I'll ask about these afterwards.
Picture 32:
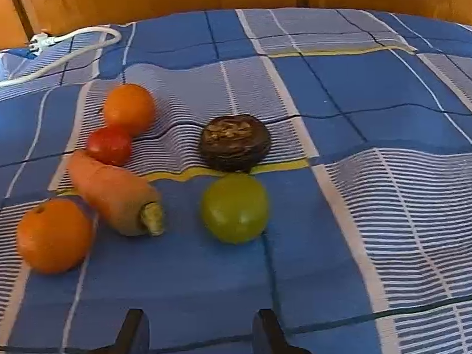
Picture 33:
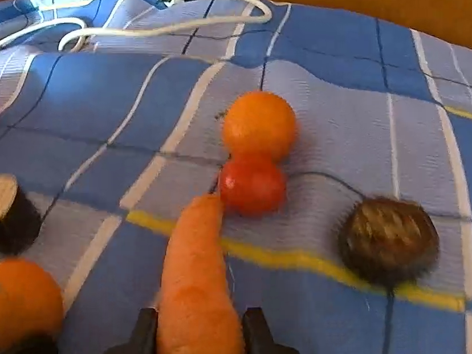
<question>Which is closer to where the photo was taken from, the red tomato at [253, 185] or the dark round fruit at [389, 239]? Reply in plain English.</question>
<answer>Of the red tomato at [253, 185] and the dark round fruit at [389, 239], nearest the camera position is the dark round fruit.</answer>
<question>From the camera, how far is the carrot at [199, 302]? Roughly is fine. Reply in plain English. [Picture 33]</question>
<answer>The depth of the carrot at [199, 302] is 4 inches.</answer>
